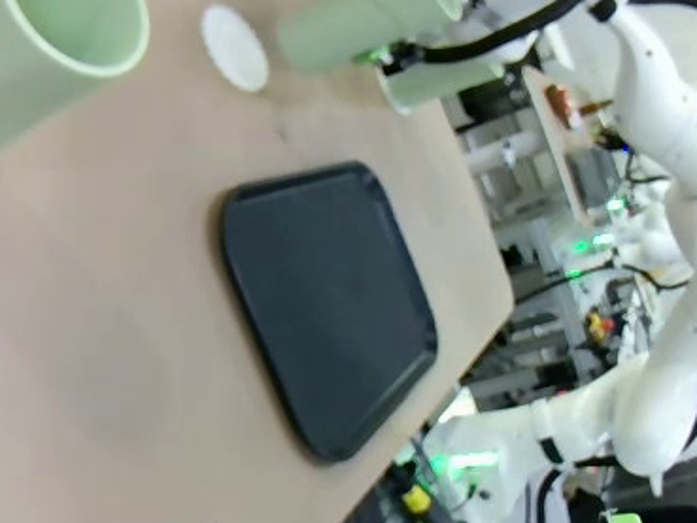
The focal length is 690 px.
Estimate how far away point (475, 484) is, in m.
1.082
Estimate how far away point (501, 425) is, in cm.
110.4
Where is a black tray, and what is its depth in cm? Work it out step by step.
Location: (322, 270)
Edges: (285, 178), (383, 422)
Apparent size = sqrt((383 - 285)^2 + (422 - 178)^2) = 263 px
Real size: about 26.3 cm
Depth = focal length * real size / apparent size = 690 * 26.3 / 263 = 69.0 cm
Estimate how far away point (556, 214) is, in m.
2.553
